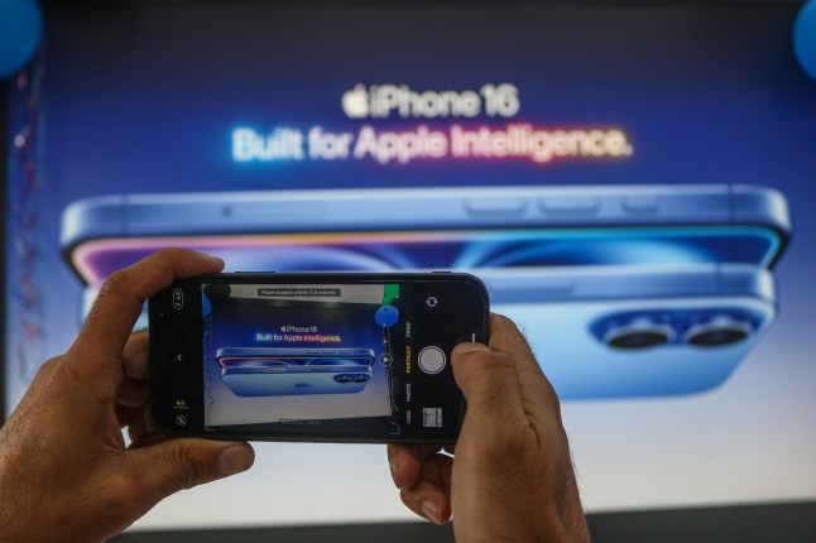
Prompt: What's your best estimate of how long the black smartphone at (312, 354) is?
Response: about 14.6 centimeters

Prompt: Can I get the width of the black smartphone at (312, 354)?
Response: about 7.2 centimeters

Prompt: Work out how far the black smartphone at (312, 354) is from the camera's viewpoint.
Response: about 38.9 centimeters

